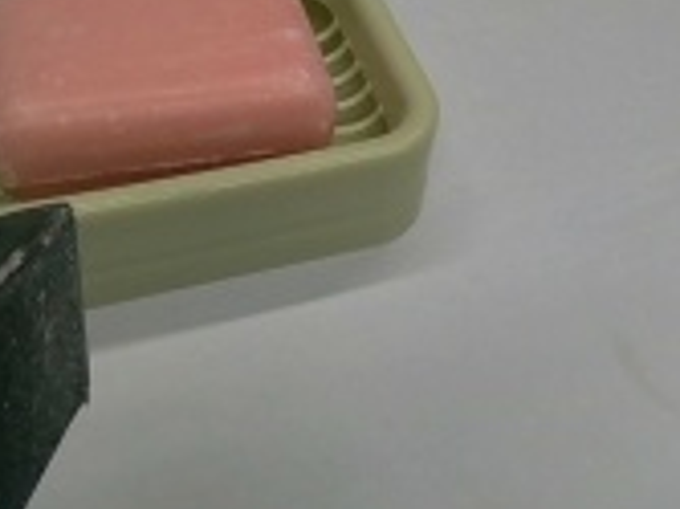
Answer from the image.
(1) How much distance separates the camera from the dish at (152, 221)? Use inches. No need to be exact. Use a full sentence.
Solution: The camera sees the dish at (152, 221) at a depth of 8 inches.
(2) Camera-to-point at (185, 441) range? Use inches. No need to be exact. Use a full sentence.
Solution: The depth of the point at (185, 441) is 8 inches.
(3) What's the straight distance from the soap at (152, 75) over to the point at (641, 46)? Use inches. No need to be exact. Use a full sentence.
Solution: Measured in 3D, the distance from the soap at (152, 75) to the point at (641, 46) is 7 inches.
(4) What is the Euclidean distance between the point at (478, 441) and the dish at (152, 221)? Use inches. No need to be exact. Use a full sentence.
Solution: Measured point to point, the point at (478, 441) and the dish at (152, 221) are 3 inches apart.
